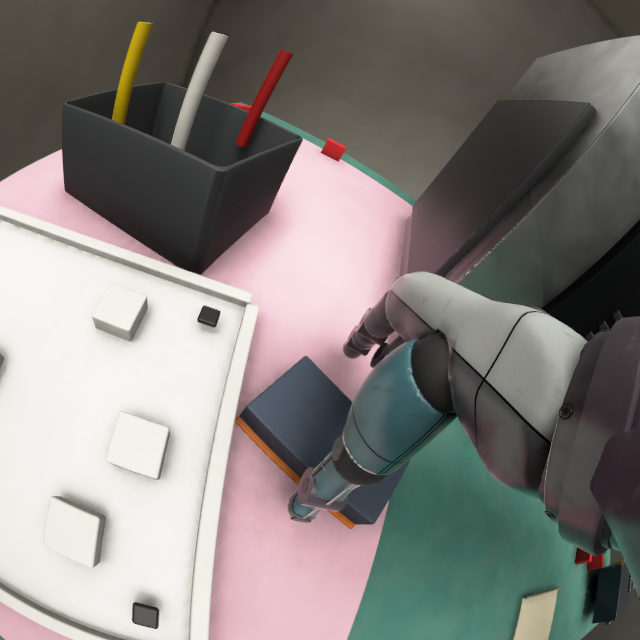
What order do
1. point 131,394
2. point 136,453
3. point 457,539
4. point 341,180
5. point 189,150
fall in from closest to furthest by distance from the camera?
point 136,453 < point 131,394 < point 457,539 < point 189,150 < point 341,180

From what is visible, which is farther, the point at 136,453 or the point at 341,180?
the point at 341,180

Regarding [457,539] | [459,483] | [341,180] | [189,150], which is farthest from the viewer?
[341,180]

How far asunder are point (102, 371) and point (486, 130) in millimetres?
571

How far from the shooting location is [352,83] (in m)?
1.472

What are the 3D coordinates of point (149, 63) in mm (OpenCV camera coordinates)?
(-1237, -1862, 1190)

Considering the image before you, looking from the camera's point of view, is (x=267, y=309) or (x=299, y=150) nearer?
(x=267, y=309)

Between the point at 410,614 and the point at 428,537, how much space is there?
8.3 cm

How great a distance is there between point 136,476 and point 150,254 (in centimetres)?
20.3

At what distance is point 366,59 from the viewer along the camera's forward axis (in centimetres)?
132.0

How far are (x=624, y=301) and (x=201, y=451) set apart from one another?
39.9 cm

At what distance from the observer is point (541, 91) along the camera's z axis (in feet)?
0.692

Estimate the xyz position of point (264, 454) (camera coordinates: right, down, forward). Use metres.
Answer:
(-0.042, 0.101, 0.194)

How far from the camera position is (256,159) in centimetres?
20.9

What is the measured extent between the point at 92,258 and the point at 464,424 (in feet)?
0.971

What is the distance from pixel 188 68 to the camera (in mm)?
1559

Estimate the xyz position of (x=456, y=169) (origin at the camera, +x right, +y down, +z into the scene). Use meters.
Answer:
(0.225, -0.248, 0.387)

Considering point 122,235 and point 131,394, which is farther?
point 122,235

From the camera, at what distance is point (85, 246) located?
193 mm

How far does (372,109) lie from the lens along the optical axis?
1.571 metres

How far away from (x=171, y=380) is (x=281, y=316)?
0.411 feet

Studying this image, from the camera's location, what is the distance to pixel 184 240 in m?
0.225

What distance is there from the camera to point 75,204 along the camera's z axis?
22.5cm
